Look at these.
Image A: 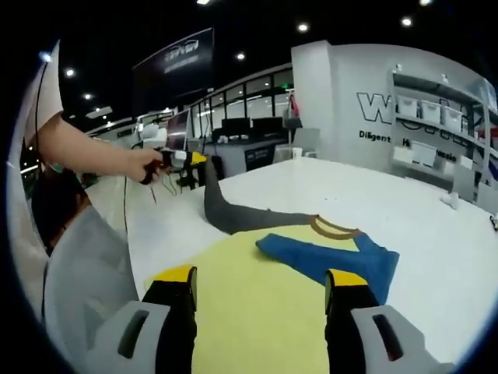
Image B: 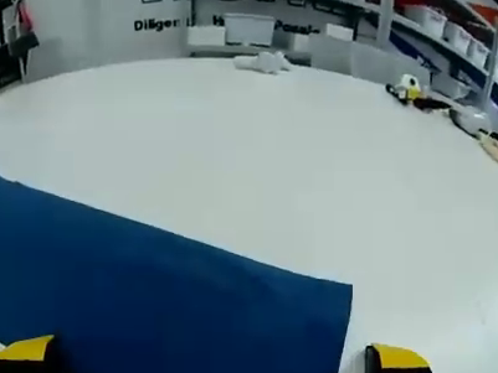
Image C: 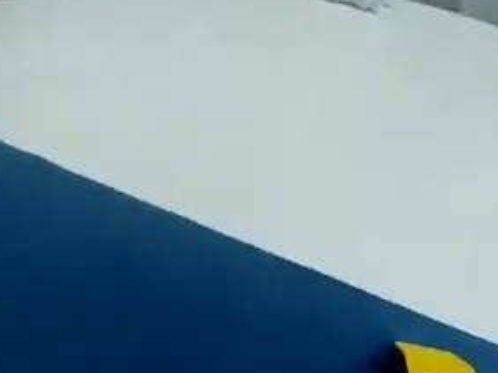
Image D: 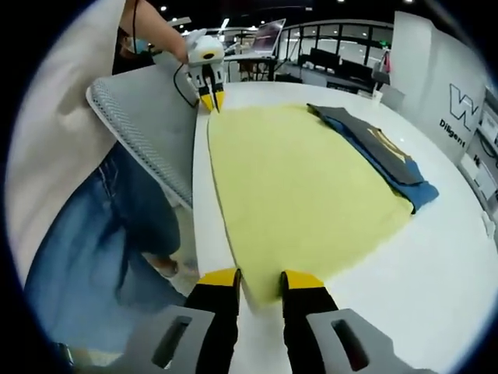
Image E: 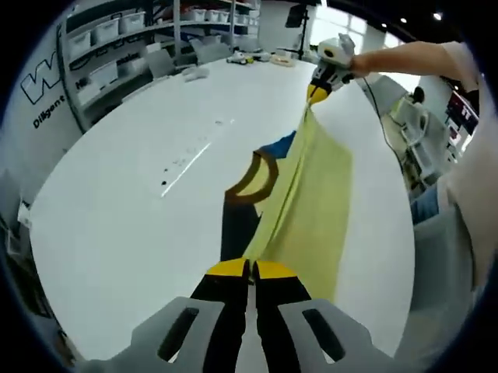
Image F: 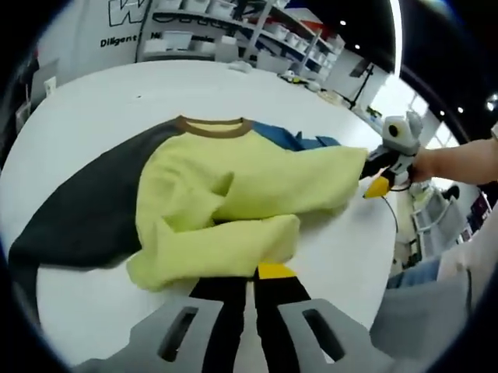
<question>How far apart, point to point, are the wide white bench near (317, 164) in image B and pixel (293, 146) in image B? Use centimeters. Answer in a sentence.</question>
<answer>The 3D distance between the wide white bench near (317, 164) in image B and pixel (293, 146) in image B comes to 4.1 cm.</answer>
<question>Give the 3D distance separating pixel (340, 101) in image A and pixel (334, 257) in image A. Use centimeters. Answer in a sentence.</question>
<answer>Pixel (340, 101) in image A and pixel (334, 257) in image A are 273.3 cm apart.</answer>
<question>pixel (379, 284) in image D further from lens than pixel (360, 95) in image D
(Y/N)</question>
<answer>N</answer>
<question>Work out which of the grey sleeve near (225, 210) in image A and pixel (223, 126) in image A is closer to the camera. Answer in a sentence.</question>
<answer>Between the grey sleeve near (225, 210) in image A and pixel (223, 126) in image A, the one that comes first in depth is the grey sleeve near (225, 210) in image A.</answer>
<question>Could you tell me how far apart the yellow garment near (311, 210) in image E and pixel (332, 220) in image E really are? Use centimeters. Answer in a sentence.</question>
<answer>The distance separating the yellow garment near (311, 210) in image E and pixel (332, 220) in image E is roughly 4.5 cm.</answer>
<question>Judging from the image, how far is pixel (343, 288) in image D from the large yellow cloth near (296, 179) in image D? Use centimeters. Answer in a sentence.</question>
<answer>Taking depth into account, pixel (343, 288) in image D and the large yellow cloth near (296, 179) in image D are 13.1 cm apart.</answer>
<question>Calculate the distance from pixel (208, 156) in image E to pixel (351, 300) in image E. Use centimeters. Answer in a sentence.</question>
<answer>A straight line from pixel (208, 156) in image E to pixel (351, 300) in image E would be 38.9 cm long.</answer>
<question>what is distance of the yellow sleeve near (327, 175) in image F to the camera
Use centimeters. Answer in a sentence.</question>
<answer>The camera sees the yellow sleeve near (327, 175) in image F at a depth of 18.2 cm.</answer>
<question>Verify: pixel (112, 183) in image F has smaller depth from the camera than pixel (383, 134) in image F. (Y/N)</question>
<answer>Y</answer>
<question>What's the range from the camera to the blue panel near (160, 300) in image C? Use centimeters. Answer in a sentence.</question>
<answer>The distance from the camera to the blue panel near (160, 300) in image C comes out to 13.7 cm.</answer>
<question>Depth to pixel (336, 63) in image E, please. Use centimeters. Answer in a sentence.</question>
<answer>Looking through the camera, pixel (336, 63) in image E is about 25.8 cm away.</answer>
